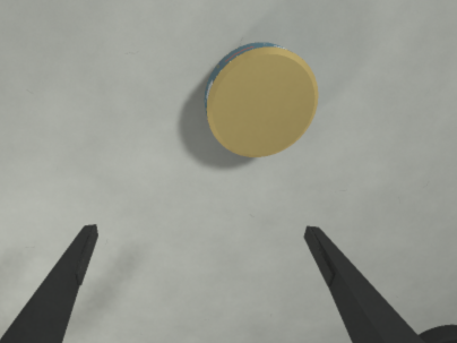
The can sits 5.1 inches from the gripper's fingertips.
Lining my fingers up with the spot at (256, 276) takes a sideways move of 3.1 inches to the right.
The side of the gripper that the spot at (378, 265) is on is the right.
